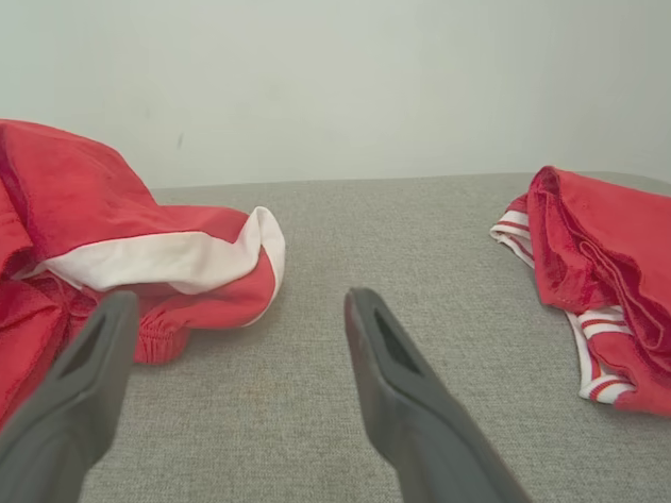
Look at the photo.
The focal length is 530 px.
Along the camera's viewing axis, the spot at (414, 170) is 667 millimeters out.
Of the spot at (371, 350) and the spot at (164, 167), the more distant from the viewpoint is the spot at (164, 167).
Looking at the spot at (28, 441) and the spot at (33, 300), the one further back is the spot at (33, 300).
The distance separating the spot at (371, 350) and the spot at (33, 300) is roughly 180 millimeters.
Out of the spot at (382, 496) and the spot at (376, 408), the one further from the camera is the spot at (382, 496).
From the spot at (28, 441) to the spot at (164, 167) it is 611 millimeters.
